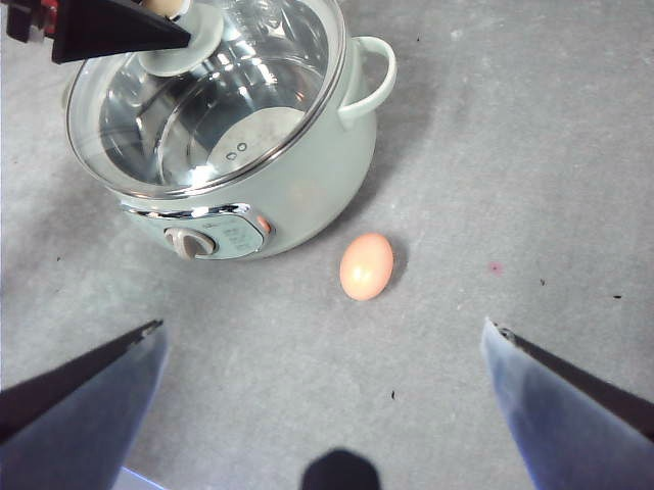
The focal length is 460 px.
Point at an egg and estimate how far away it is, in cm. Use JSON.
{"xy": [366, 266], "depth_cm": 37.0}
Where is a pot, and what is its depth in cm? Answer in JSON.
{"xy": [307, 195], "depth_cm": 36.1}
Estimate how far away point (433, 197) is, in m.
0.422
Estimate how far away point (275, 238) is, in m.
0.382
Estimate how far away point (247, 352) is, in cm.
40.7
